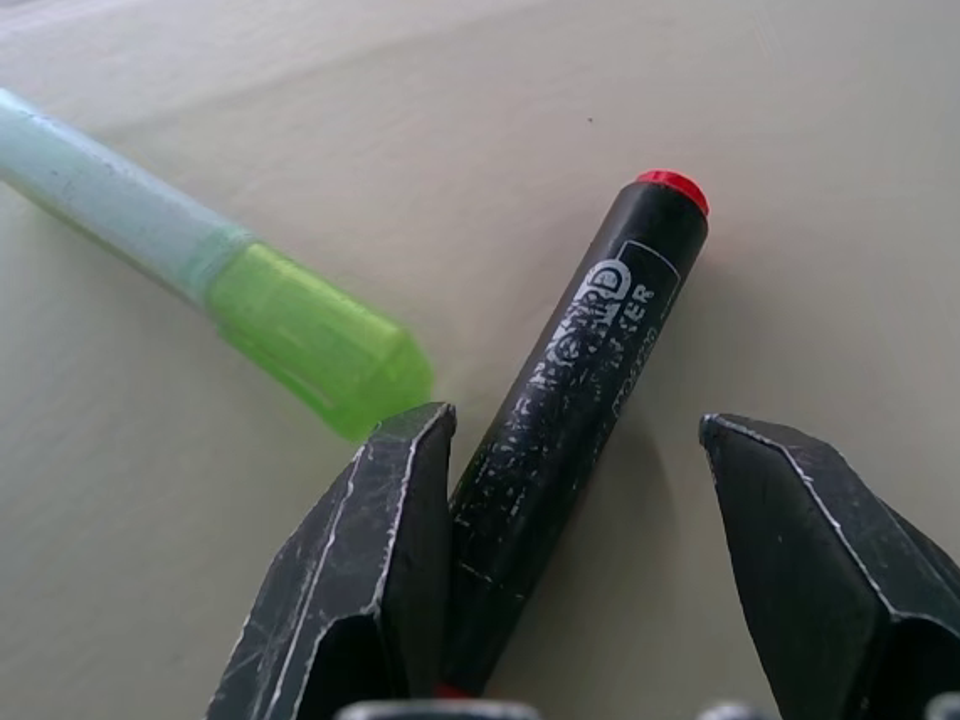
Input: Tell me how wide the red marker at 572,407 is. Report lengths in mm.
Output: About 17 mm, judging by the image.
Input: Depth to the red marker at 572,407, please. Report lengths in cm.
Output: The camera is 10.1 cm from the red marker at 572,407.
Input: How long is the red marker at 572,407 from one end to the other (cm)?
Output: 8.3 cm, roughly.
